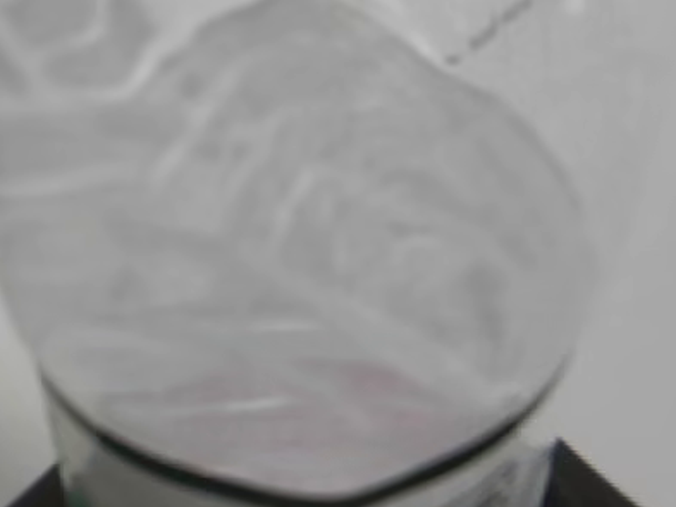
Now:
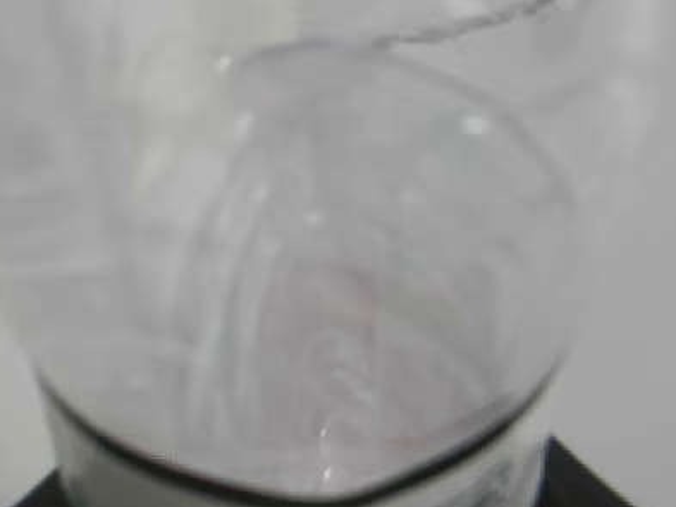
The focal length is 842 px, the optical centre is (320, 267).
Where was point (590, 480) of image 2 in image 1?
on the gripper
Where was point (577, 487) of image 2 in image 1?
on the gripper
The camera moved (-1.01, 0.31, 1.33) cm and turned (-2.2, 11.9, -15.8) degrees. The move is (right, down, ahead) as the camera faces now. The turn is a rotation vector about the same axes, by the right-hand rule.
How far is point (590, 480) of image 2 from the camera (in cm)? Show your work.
Match in image 1: it moves with the camera, so can't triangulate
Estimated depth ≈ 9.2 cm
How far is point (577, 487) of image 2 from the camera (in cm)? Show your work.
Match in image 1: it moves with the camera, so can't triangulate
Estimated depth ≈ 9.0 cm
